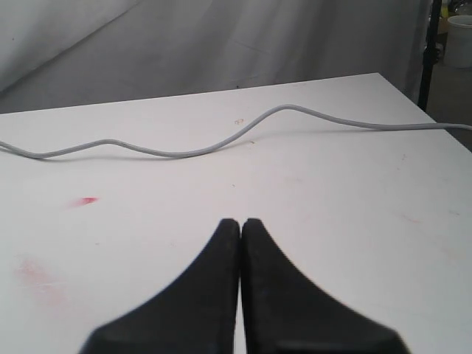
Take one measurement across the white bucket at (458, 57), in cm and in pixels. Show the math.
True size ~ 39.9 cm
Opposite edges: (458, 15), (458, 67)
Apparent size = 67 - 15 = 52 px
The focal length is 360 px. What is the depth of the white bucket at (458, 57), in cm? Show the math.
Distance from the camera = focal length * true size / apparent size = 360 * 39.9 / 52 = 276.2 cm
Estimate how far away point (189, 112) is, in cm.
61.7
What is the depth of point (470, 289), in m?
0.302
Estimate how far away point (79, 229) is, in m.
0.397
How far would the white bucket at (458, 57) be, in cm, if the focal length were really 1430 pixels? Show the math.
Distance from the camera = focal length * true size / apparent size = 1430 * 39.9 / 52 = 1097.2 cm
